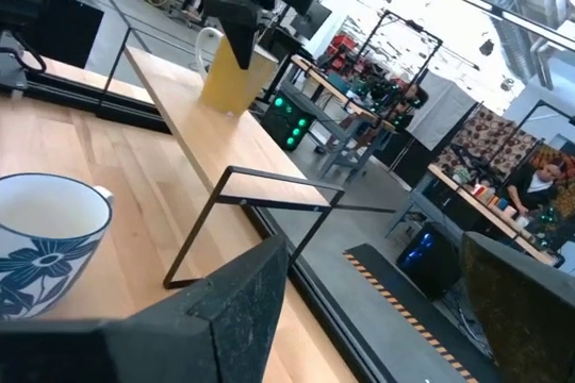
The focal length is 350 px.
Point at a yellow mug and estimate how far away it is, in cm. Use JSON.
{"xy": [234, 84], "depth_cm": 56.4}
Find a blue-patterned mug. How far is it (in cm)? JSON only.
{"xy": [54, 211], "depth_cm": 29.3}
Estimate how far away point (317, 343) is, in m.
0.488
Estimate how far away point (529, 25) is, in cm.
333.3
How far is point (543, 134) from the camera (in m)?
4.193
